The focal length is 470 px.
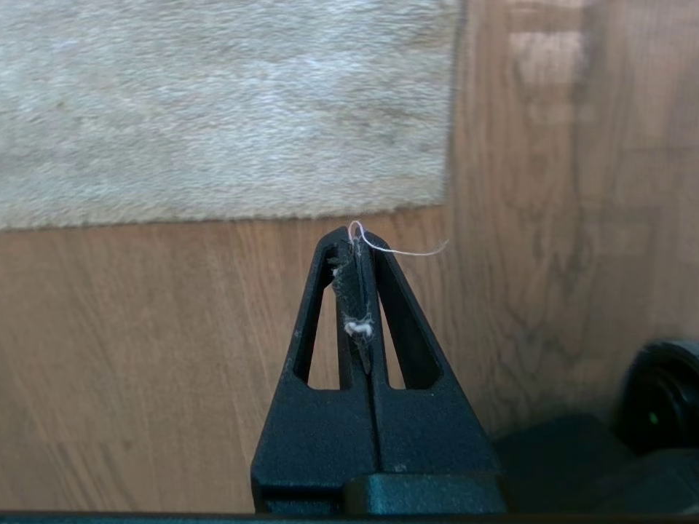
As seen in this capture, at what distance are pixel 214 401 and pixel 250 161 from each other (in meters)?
0.287

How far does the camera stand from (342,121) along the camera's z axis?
395 millimetres

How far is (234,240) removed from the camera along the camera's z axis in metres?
0.460

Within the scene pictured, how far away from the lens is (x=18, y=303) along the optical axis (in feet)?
1.590

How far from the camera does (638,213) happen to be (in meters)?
0.462

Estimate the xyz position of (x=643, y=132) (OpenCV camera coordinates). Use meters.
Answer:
(0.253, -0.112, 0.433)

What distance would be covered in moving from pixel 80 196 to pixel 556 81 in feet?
1.431

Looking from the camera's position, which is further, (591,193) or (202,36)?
(591,193)

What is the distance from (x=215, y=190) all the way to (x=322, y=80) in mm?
134

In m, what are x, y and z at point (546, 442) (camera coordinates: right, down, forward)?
(0.207, 0.191, 0.515)

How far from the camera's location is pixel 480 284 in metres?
0.489

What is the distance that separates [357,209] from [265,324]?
0.167m

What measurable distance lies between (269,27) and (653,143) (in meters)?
0.345

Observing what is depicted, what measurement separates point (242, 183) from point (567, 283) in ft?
1.089

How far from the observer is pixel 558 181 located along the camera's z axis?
448 millimetres

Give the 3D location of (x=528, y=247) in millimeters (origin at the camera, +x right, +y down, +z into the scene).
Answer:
(172, -14, 473)

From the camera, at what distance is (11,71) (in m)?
0.385

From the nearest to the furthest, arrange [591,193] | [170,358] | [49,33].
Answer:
[49,33]
[591,193]
[170,358]

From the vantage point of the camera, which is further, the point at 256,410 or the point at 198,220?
the point at 256,410

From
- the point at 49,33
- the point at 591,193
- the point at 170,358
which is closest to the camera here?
the point at 49,33

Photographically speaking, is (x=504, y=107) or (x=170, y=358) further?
(x=170, y=358)

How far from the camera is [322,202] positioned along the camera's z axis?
16.43 inches

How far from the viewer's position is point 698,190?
17.87 inches
